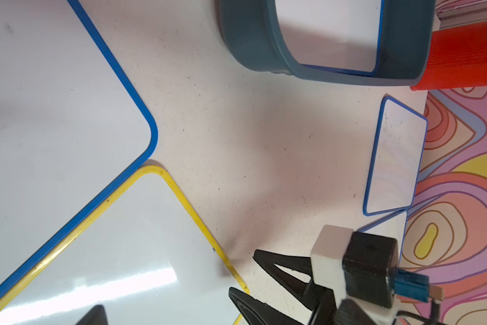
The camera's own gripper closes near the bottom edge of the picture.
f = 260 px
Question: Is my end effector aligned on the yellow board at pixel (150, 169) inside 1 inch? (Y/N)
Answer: N

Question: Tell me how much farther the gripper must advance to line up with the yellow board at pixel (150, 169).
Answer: 0.124 metres

